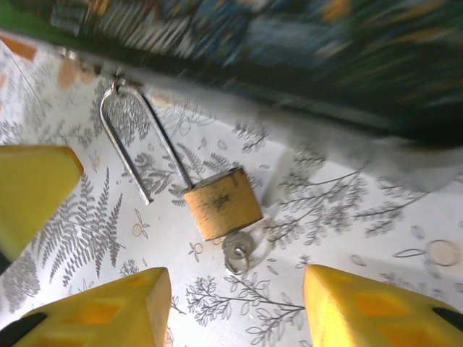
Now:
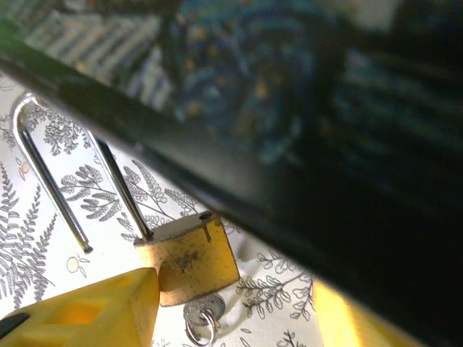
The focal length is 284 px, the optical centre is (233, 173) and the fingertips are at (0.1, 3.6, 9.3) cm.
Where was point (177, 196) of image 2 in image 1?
[212, 165]
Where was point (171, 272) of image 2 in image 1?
[210, 211]
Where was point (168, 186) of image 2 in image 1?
[205, 159]
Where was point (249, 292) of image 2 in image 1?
[272, 230]
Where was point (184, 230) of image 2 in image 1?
[217, 178]
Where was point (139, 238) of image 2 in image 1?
[186, 188]
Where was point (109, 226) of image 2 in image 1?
[162, 196]
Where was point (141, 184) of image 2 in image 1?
[185, 161]
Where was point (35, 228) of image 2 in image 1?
[107, 206]
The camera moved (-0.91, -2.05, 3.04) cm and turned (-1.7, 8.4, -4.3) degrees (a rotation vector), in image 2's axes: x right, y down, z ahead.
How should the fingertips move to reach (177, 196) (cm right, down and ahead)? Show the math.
Match in image 1: (212, 165)
Lens distortion: small
Corrected for the turn = (212, 165) rotated by (1.7, -8.4, 4.3) degrees = (170, 153)
Parallax in y = 153 - 196 = -43 px
Pixels from centre = 153 - 173 = -20 px
Depth = (focal length * move down - pixels from centre * move ahead) / parallax = (284 * (-2.05) - (-20) * 3.04) / (-43) = (-582.2 - (-60.8)) / (-43) = -521.4 / (-43) = 12.1 cm
Right of the camera = (x - centre x) * depth / focal length = (177 - 233) * 12.1 / 284 = -2.4 cm
Down from the camera = (y - centre y) * depth / focal length = (196 - 173) * 12.1 / 284 = 1.0 cm
From the fingertips = (right, down, depth) - fingertips = (-2.4, 1.0, 12.1) - (0.1, 3.6, 9.3) = (-2.5, -2.6, 2.8) cm
Between the fingers? no
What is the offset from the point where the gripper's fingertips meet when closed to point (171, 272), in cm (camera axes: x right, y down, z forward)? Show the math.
Match in image 1: (210, 211)
Lens distortion: small
Corrected for the turn = (210, 211) rotated by (1.7, -8.4, 4.3) degrees = (165, 200)
Parallax in y = 200 - 272 = -72 px
Pixels from centre = 200 - 173 = 27 px
Depth = (focal length * move down - pixels from centre * move ahead) / parallax = (284 * (-2.05) - 27 * 3.04) / (-72) = (-582.2 - 82.08) / (-72) = -664.28 / (-72) = 9.2 cm
Right of the camera = (x - centre x) * depth / focal length = (171 - 233) * 9.2 / 284 = -2.0 cm
Down from the camera = (y - centre y) * depth / focal length = (272 - 173) * 9.2 / 284 = 3.2 cm
From the fingertips = (right, down, depth) - fingertips = (-2.0, 3.2, 9.2) - (0.1, 3.6, 9.3) = (-2.1, -0.4, -0.1) cm
Between the fingers? maybe
